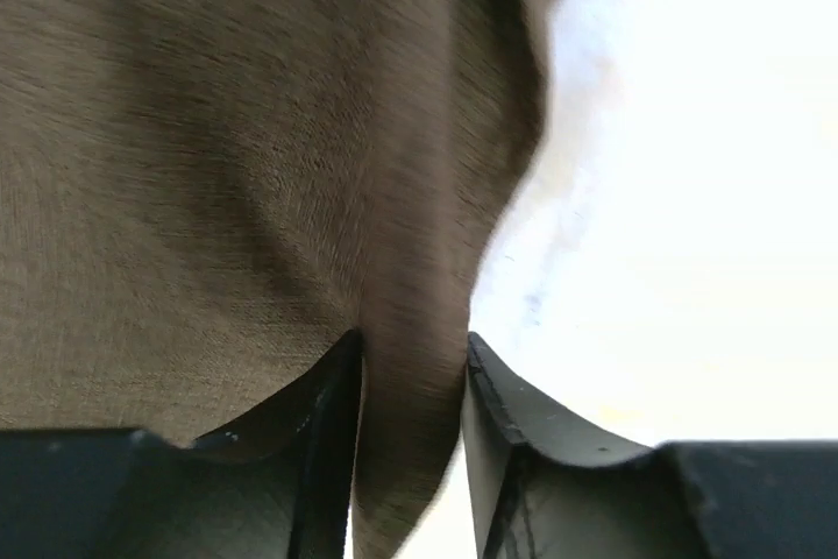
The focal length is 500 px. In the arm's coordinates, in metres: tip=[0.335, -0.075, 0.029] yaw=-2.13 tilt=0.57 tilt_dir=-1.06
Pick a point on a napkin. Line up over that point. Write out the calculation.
Napkin: pixel (142, 233)
Spot straight below the gripper: (411, 344)
Gap right in the picture ≈ -0.069 m
Gap up in the picture ≈ 0.036 m
Picture right, in the arm's axes = (cos(yaw), sin(yaw)) = (cos(-2.13), sin(-2.13)) = (-0.531, -0.848)
Picture up, in the arm's axes = (-sin(yaw), cos(yaw)) = (0.848, -0.531)
Move = gap right × picture right + gap up × picture up = -0.069 × (-0.531, -0.848) + 0.036 × (0.848, -0.531) = (0.067, 0.039) m
Target = tip + move = (0.335, -0.075) + (0.067, 0.039) = (0.402, -0.036) m
Distance to move = √(0.067² + 0.039²) = 0.078 m
Lined up already (within 0.02 m)? 0.078 ≥ 0.02, so no
